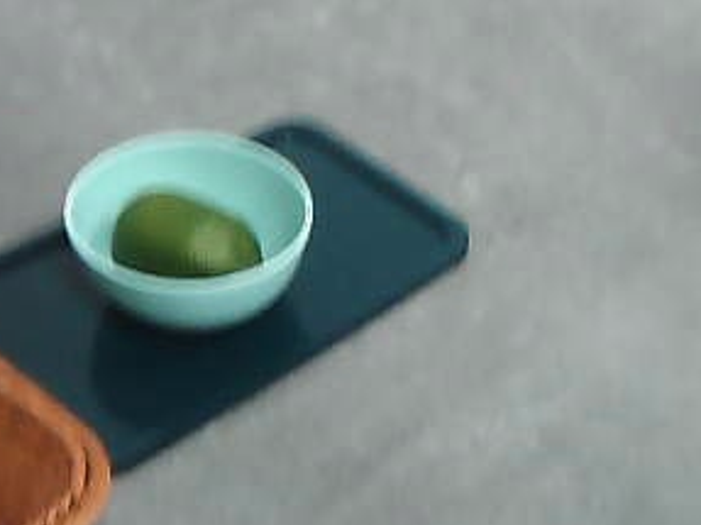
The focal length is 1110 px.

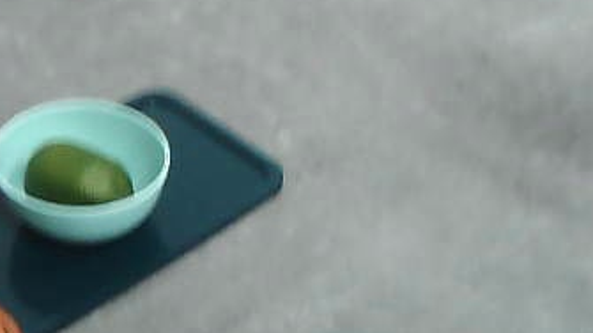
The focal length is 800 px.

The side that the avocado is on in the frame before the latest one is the left.
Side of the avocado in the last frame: left.
